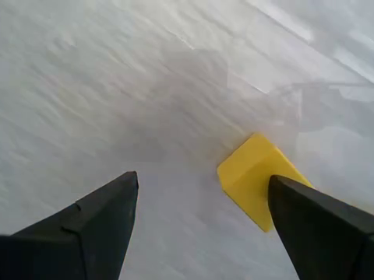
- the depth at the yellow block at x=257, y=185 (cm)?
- Roughly 11 cm.
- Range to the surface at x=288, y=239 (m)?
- Roughly 0.09 m.
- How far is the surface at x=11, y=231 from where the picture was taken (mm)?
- Roughly 150 mm.
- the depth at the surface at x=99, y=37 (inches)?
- Roughly 5 in.
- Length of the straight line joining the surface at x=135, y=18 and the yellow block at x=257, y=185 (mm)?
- Roughly 96 mm.
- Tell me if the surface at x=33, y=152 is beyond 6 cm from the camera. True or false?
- True.
